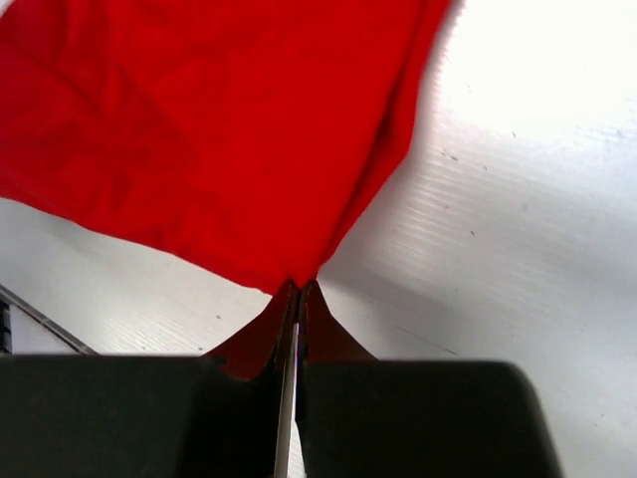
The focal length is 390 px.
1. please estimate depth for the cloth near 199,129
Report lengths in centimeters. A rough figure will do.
roughly 23 centimeters
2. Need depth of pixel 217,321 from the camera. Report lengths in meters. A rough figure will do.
roughly 0.27 meters
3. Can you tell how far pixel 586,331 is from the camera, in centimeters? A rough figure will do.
roughly 17 centimeters
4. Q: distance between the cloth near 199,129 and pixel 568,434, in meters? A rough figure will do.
roughly 0.25 meters
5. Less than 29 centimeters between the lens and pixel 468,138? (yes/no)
yes
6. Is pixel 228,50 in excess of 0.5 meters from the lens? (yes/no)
no
